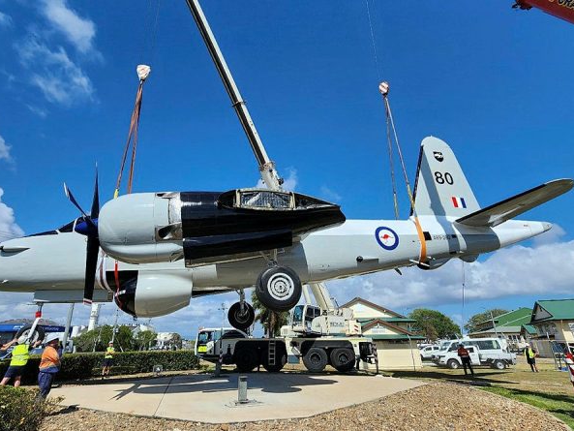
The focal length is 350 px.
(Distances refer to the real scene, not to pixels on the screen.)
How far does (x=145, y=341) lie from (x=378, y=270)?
6792 centimetres

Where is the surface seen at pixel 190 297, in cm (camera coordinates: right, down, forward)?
(-290, 246, 1016)

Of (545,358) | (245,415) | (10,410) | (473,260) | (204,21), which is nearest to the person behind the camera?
(10,410)

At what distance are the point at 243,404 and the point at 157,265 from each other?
4.85 metres

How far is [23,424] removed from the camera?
485cm

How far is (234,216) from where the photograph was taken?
29.0 feet

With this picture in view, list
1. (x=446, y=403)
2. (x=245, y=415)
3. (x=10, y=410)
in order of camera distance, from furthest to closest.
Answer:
(x=446, y=403)
(x=245, y=415)
(x=10, y=410)

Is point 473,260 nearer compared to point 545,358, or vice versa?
point 473,260

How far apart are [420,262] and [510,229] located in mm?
3915

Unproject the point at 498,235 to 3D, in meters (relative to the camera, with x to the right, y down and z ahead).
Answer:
(7.65, 0.75, 13.07)

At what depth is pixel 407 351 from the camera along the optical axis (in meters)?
26.8

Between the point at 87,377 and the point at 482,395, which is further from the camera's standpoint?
the point at 87,377

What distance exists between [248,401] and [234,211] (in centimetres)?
442

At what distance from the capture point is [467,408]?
25.5 ft

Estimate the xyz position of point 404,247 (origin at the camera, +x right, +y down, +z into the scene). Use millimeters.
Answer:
(3925, 1084, 11928)

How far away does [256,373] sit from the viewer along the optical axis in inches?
565

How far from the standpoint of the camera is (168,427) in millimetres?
5938

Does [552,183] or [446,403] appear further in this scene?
[552,183]

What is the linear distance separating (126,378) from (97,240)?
913 centimetres

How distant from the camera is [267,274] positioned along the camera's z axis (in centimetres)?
924

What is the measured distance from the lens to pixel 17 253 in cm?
1017

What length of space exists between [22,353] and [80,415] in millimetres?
3700

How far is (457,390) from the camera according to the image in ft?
30.7
